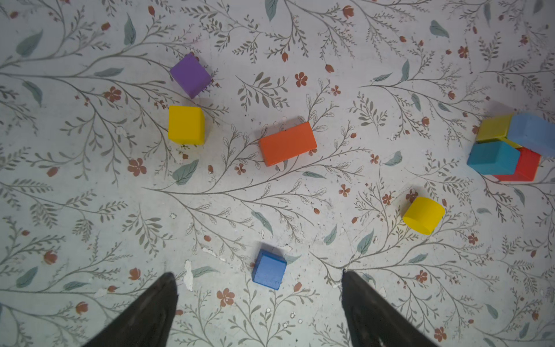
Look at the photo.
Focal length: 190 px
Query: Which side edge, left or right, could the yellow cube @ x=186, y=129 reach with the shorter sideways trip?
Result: left
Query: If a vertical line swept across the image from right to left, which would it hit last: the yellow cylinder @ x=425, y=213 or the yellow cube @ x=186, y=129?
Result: the yellow cube
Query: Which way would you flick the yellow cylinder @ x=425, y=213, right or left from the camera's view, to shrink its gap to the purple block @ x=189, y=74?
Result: left
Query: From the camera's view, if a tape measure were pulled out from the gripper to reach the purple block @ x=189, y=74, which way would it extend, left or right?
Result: left
